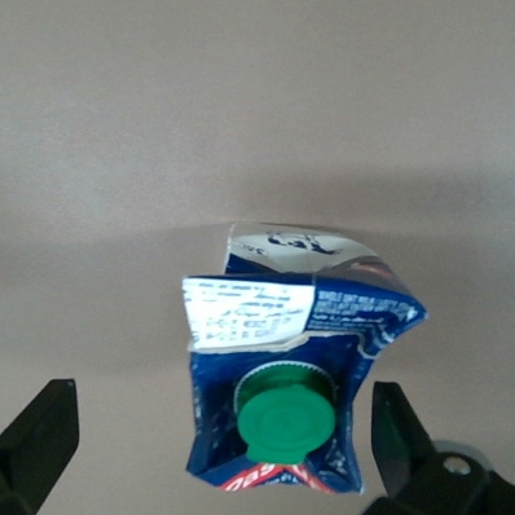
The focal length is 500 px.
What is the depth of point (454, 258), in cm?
33.0
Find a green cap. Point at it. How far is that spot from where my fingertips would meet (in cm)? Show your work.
Where the fingertips would meet: at (224, 413), depth: about 16.4 cm
Green cap: at (285, 396), depth: about 14.4 cm
Forward = object depth - fingertip depth = 14.4 - 16.4 = -2.0 cm
Right of the fingertips: about 1.9 cm
Down from the fingertips: about -1.3 cm
Distance = sqrt(forward^2 + right^2 + down^2) = sqrt((-2.0)^2 + 1.9^2 + (-1.3)^2) = 3.0 cm
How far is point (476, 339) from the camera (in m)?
0.334
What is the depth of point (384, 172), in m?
0.325
